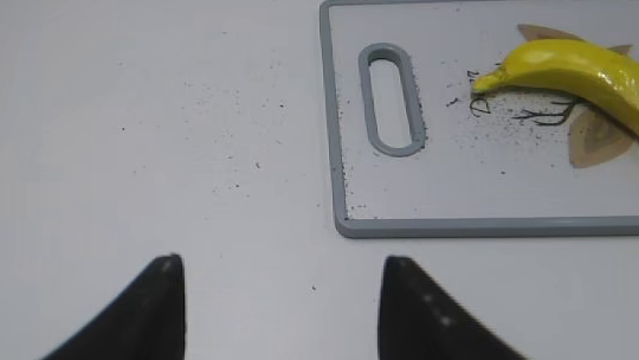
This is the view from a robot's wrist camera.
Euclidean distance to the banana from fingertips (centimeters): 36.4
